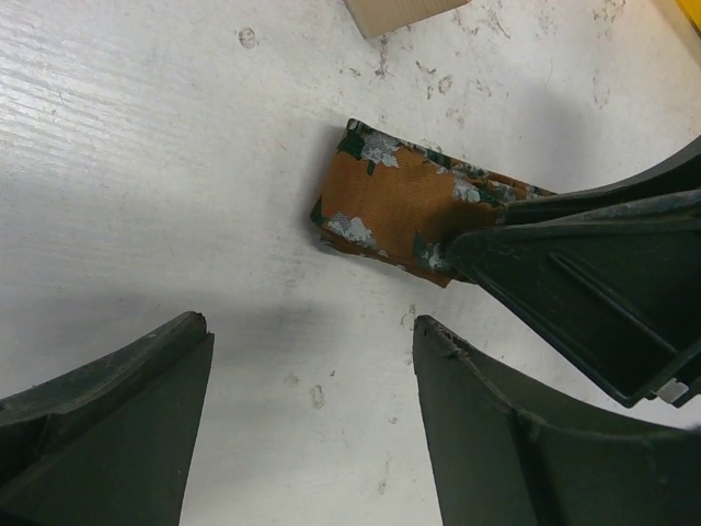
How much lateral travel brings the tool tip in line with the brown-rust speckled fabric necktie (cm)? Right: 3.3 centimetres.
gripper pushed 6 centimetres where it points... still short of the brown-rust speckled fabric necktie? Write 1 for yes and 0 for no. 0
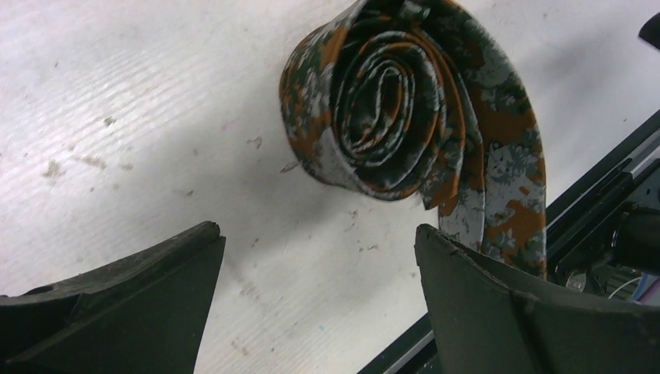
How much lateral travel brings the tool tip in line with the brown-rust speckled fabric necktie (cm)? Right: 4.7 centimetres.
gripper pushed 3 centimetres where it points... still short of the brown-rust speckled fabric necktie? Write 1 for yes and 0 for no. 1
